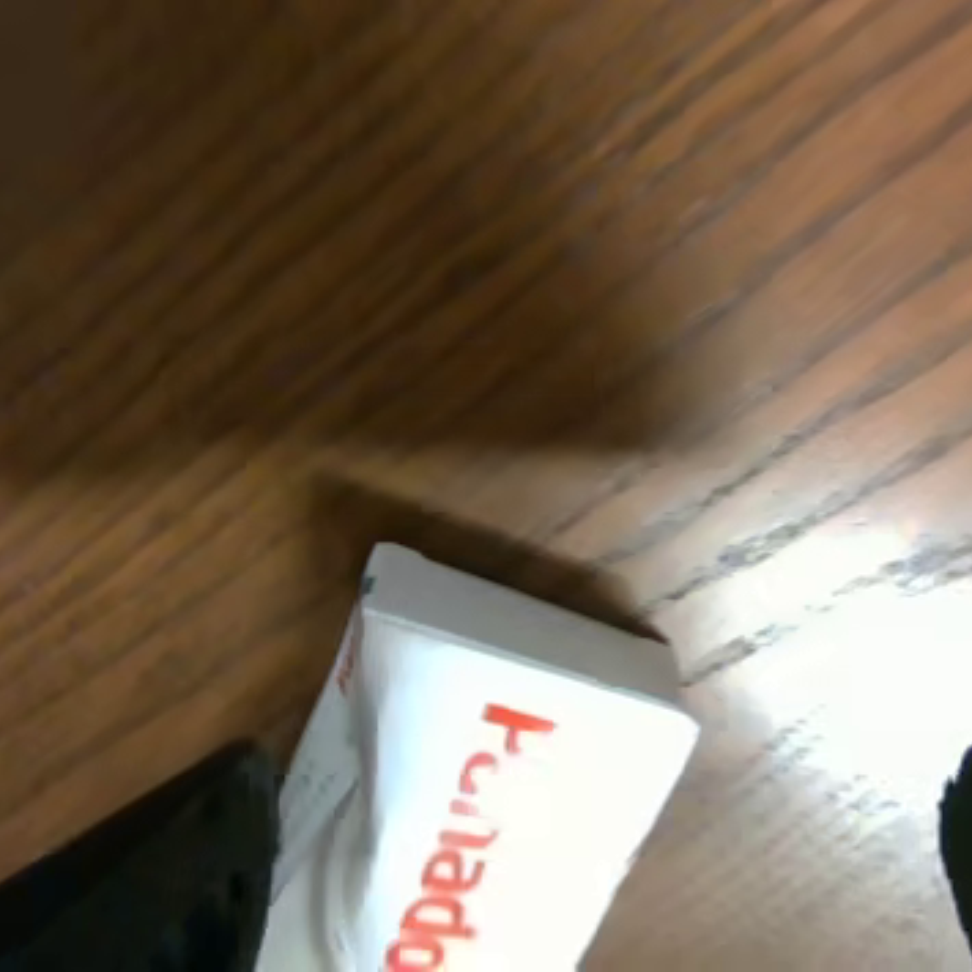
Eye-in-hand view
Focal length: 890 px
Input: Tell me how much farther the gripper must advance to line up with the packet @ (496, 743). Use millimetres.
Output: Around 27 mm
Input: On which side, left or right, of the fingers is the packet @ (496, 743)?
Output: Left
